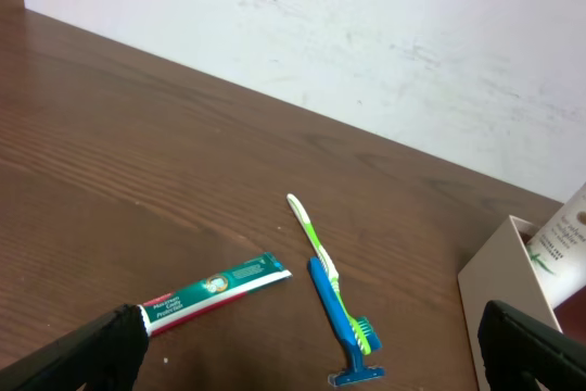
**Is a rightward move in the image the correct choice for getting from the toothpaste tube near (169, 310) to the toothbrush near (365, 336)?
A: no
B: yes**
B: yes

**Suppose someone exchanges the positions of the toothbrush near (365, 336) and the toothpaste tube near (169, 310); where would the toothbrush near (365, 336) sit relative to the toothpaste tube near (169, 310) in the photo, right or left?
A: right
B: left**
B: left

